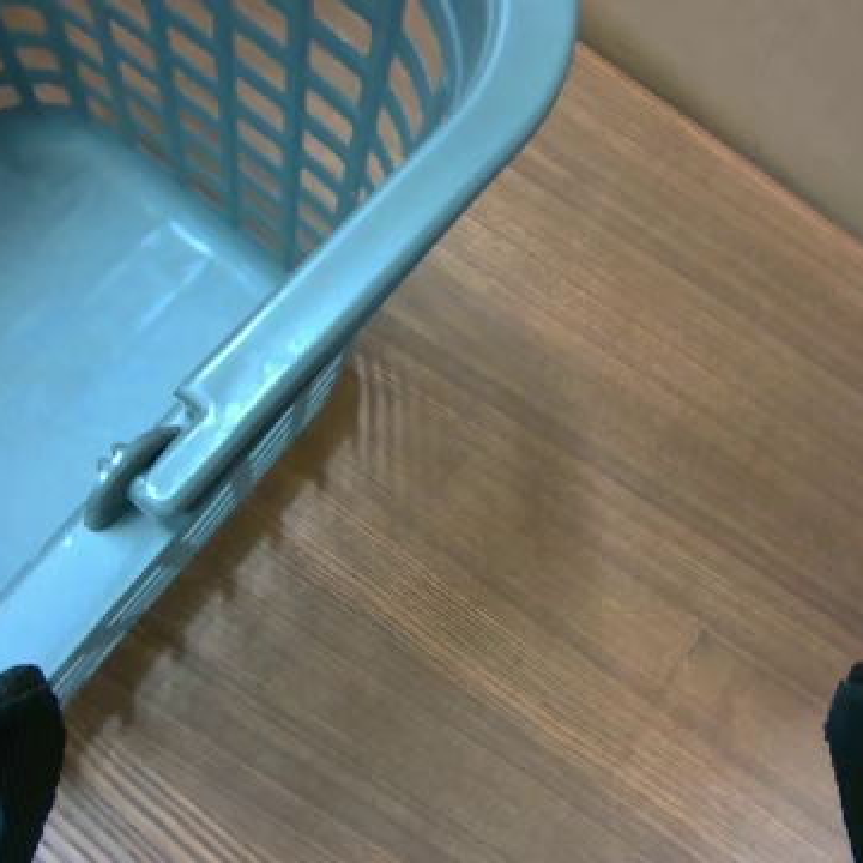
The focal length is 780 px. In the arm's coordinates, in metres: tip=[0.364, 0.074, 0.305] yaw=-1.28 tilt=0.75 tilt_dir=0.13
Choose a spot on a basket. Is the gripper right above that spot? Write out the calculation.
Basket: at (61, 214)
Spot straight below the gripper: (350, 666)
Gap right in the picture ≈ -0.163 m
Gap up in the picture ≈ 0.224 m
Picture right, in the arm's axes = (cos(yaw), sin(yaw)) = (cos(-1.28), sin(-1.28)) = (0.287, -0.958)
Picture up, in the arm's axes = (-sin(yaw), cos(yaw)) = (0.958, 0.287)
Move = gap right · picture right + gap up · picture up = -0.163 · (0.287, -0.958) + 0.224 · (0.958, 0.287) = (0.168, 0.220) m
Goal = tip + move = (0.364, 0.074) + (0.168, 0.220) = (0.532, 0.294) m
Length of the move = √(0.168² + 0.220²) = 0.277 m
Lined up (within 0.02 m)? 0.277 ≥ 0.02, so no
